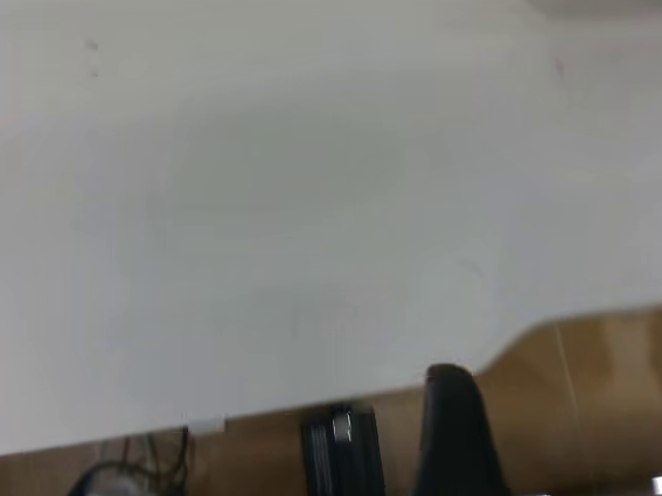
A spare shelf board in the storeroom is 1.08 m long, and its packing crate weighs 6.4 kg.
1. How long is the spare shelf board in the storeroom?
1.08 m
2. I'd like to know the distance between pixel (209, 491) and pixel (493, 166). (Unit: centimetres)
101.6
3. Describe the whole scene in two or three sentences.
A blurry view looks down on a broad, pale surface that fills most of the frame. Below its edge is a brown floor with dark cables at the lower left and a black ridged object near the bottom middle. A dark, rounded shape also sticks up from the bottom edge.
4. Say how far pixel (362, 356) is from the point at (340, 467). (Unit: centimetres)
85.9
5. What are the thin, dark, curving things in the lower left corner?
Cables
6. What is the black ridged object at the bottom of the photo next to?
It is next to a dark, rounded shape that sticks up from the bottom edge.
